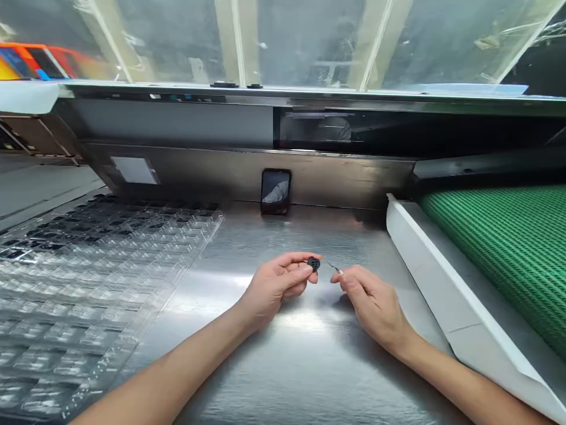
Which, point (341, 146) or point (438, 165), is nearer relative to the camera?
point (438, 165)

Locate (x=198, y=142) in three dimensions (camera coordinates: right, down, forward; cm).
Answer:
(-21.4, -23.5, 46.5)

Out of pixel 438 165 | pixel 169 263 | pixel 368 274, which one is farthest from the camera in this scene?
pixel 438 165

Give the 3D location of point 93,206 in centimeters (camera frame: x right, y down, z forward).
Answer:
(-54.9, -2.5, 53.8)

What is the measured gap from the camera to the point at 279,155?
469 millimetres

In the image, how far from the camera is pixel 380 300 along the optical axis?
0.814ft

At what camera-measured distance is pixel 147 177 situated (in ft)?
1.784

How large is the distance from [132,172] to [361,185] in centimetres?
65.5

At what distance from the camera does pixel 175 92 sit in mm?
246

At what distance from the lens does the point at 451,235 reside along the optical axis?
0.310m

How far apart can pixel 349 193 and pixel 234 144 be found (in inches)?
14.05

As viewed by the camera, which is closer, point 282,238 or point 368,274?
point 368,274

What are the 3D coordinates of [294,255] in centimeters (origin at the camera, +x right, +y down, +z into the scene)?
(1.8, 8.8, 29.4)

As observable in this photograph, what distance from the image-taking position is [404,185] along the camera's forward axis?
0.503 metres

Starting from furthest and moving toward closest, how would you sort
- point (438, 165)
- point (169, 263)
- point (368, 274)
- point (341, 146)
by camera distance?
point (341, 146), point (438, 165), point (169, 263), point (368, 274)

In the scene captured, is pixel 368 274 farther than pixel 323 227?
No

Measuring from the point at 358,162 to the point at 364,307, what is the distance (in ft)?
1.278

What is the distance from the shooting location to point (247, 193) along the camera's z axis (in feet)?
1.796

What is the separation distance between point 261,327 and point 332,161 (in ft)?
1.453

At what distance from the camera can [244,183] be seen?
0.534 metres

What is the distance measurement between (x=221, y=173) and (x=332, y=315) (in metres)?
0.525

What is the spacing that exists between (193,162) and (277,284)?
47.6 cm

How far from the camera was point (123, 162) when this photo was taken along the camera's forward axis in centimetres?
51.8
